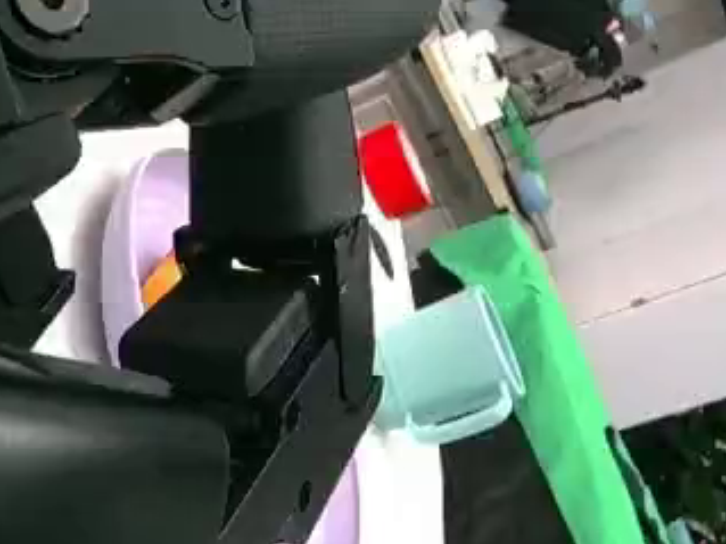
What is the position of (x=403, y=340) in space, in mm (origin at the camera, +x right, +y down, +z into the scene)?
(25, 44, 596)

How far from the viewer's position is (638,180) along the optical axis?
3016mm

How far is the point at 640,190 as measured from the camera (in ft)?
9.775

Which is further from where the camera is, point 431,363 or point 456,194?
point 456,194

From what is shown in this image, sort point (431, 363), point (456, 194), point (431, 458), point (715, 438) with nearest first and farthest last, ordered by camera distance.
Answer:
point (431, 363), point (431, 458), point (456, 194), point (715, 438)

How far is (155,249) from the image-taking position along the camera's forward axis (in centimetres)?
36.7

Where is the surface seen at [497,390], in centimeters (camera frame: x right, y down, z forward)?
(8.1, 7.3, 57.2)

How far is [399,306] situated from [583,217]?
2.254 m

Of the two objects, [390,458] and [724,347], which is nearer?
[390,458]

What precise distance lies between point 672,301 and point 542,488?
5.892 feet

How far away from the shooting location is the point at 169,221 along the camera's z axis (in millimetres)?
384

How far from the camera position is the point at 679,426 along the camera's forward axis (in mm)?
4150

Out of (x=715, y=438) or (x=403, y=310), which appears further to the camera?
(x=715, y=438)

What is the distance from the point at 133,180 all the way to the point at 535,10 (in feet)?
7.528

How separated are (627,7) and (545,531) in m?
1.875

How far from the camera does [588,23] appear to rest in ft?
8.100

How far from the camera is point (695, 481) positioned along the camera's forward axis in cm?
409.4

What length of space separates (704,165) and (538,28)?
33.01 inches

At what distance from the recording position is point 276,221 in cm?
11.4

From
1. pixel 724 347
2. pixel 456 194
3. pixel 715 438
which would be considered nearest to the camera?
pixel 456 194

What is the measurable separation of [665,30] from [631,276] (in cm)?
141.2

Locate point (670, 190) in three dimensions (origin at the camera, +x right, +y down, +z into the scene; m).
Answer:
(0.949, -0.260, 2.933)

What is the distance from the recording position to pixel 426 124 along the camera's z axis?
2115 millimetres
